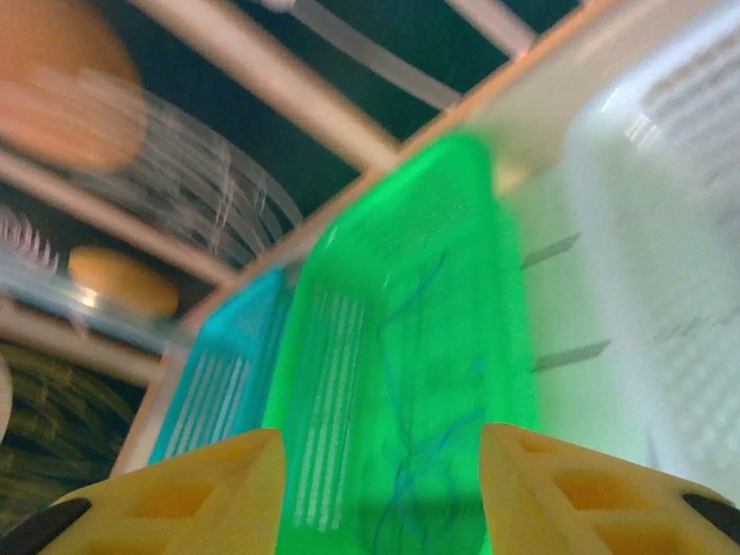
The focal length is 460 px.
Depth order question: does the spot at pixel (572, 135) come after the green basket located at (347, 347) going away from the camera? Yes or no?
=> No.
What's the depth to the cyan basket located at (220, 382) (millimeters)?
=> Maybe 714 millimeters.
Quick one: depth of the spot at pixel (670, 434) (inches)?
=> Depth: 10.1 inches.
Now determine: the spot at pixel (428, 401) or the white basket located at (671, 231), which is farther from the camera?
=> The spot at pixel (428, 401).
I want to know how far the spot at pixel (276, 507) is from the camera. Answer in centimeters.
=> 8.8 centimeters.
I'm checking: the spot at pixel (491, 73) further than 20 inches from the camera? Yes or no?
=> No.
